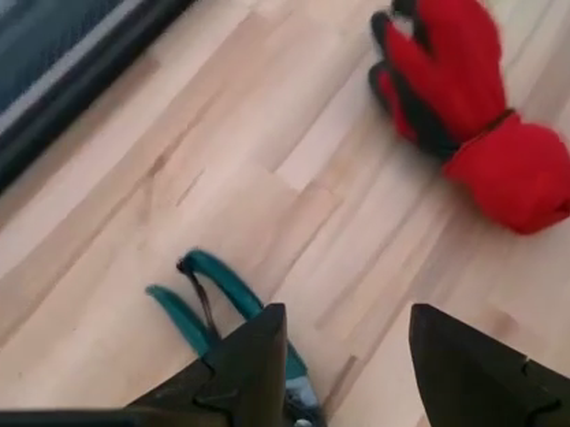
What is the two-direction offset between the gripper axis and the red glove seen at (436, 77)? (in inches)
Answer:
2.5 to the right, then 2.5 up
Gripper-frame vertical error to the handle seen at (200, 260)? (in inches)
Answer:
1.5 down
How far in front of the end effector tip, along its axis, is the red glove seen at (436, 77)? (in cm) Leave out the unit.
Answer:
18.8
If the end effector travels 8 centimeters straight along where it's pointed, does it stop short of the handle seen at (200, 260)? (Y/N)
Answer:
Y
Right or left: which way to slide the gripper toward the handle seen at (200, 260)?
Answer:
left
